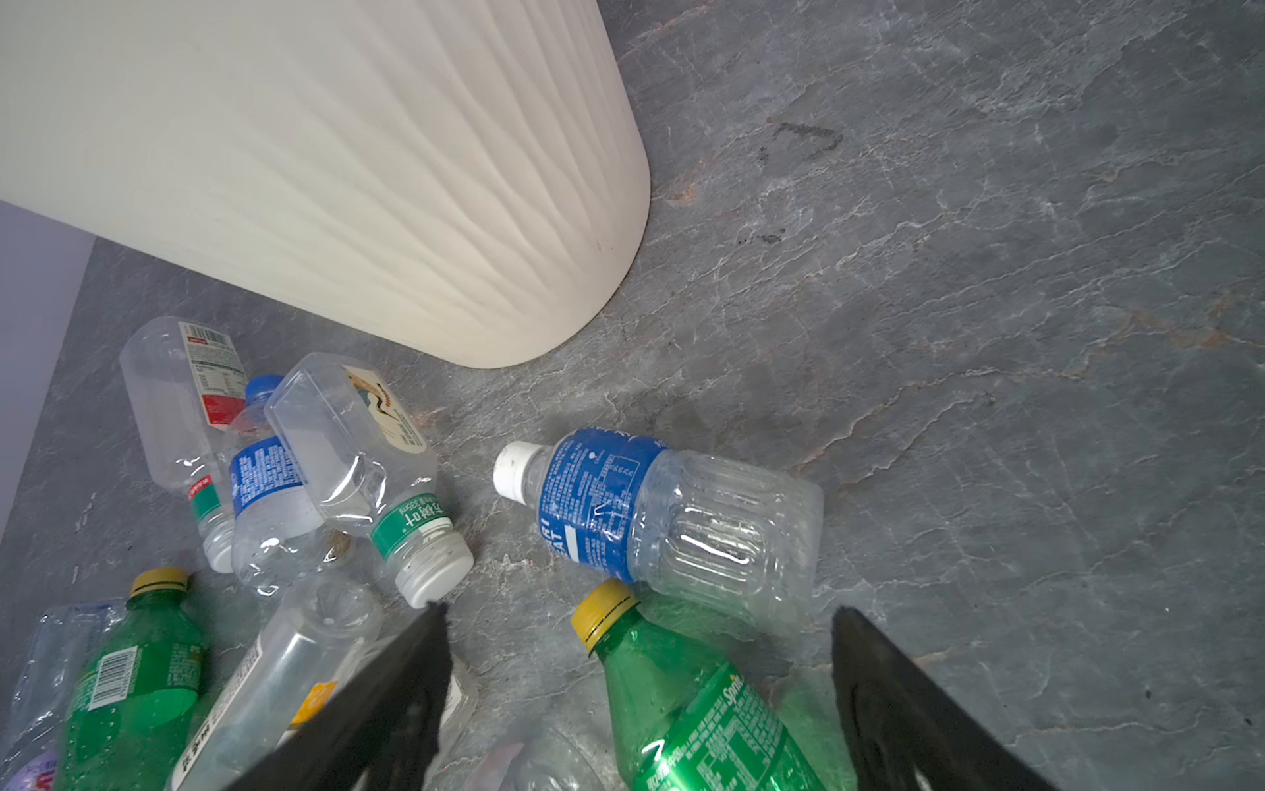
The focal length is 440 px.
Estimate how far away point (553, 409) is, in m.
0.289
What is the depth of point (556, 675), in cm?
24.6
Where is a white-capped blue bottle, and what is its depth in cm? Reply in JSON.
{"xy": [700, 525], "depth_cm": 18.1}
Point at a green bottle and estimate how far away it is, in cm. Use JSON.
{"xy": [700, 737], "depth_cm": 16.5}
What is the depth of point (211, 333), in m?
0.381
